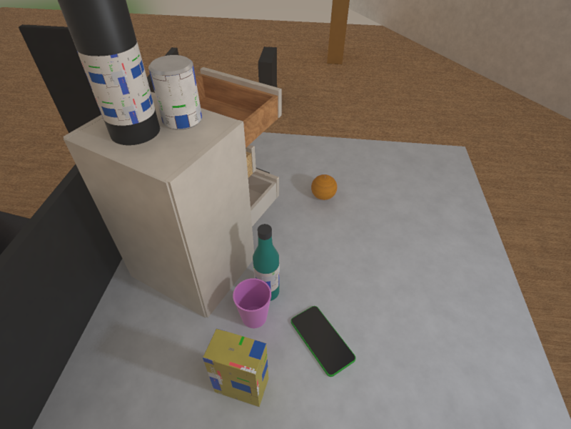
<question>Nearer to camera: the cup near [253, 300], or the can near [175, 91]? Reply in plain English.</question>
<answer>When the cup near [253, 300] and the can near [175, 91] are compared by distance to the camera, the closer is the can.</answer>
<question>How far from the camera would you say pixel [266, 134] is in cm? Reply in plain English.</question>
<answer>From the look of it, pixel [266, 134] is 142.5 cm from the camera.</answer>
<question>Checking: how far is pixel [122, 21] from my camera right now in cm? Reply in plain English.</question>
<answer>The z-distance from the camera to pixel [122, 21] is 52.9 cm.</answer>
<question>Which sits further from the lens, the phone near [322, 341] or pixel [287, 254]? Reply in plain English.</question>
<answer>Of pixel [287, 254] and the phone near [322, 341], the camera is farther from pixel [287, 254].</answer>
